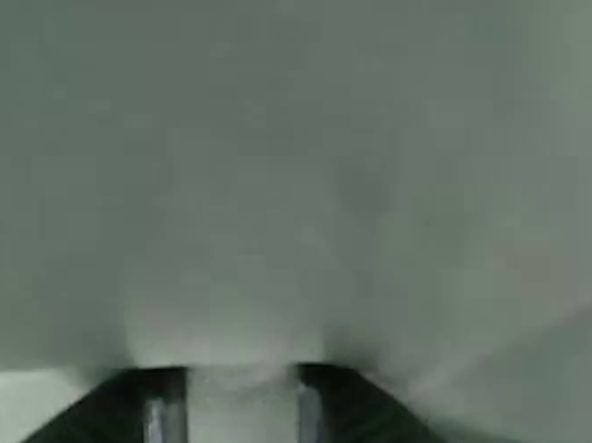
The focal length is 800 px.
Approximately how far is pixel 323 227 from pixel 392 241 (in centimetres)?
1.1

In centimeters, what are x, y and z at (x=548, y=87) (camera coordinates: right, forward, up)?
(3.3, 10.9, 1.7)

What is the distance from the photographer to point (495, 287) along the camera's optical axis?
0.13 metres

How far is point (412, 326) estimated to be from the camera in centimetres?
13.0

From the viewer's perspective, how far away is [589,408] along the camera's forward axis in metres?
0.13

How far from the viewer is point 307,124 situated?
0.11 meters

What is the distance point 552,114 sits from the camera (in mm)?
111

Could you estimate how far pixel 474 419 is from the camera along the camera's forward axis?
137 mm

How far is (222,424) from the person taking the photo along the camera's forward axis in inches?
5.29

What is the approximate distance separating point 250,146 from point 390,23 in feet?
0.08

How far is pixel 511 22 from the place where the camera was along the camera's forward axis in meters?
0.10

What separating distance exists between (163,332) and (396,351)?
3.8 centimetres

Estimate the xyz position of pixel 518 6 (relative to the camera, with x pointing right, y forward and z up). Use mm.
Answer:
(27, 103, 26)

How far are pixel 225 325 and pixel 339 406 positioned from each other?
2.2 cm

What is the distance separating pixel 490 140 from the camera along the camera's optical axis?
11.3 centimetres

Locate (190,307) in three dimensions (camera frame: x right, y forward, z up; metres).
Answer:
(-0.016, 0.123, -0.013)

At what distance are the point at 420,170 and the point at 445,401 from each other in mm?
44
